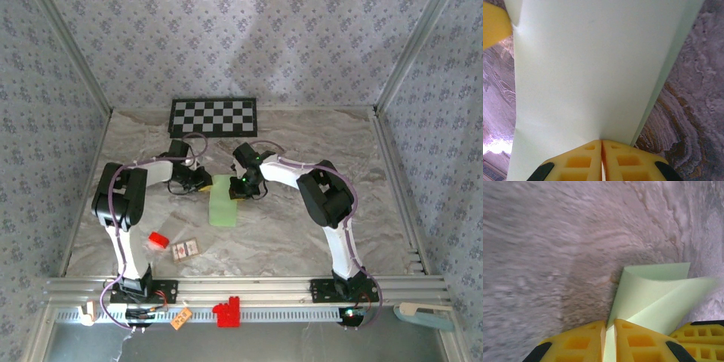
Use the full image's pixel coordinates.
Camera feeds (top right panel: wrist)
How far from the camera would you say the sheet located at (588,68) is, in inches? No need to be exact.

About 3 in

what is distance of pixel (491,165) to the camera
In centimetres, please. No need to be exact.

About 22 cm

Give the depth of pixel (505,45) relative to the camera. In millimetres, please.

About 106 mm

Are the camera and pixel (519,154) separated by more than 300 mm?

No

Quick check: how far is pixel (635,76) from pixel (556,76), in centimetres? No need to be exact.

About 5 cm

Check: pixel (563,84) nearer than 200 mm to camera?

Yes

